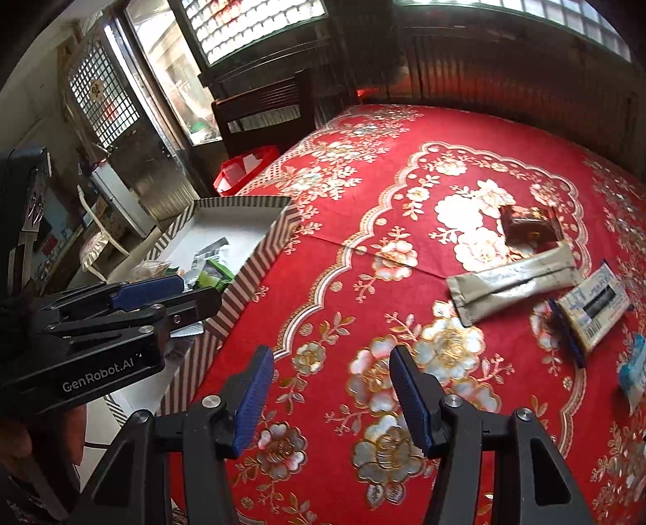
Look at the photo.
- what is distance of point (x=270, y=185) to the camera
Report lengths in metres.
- 0.426 metres
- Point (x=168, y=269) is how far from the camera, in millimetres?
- 299 millimetres
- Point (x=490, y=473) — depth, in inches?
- 4.1 inches
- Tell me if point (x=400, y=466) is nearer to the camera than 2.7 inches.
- no
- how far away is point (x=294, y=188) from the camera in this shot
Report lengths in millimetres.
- 393 millimetres
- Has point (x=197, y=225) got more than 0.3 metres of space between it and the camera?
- yes
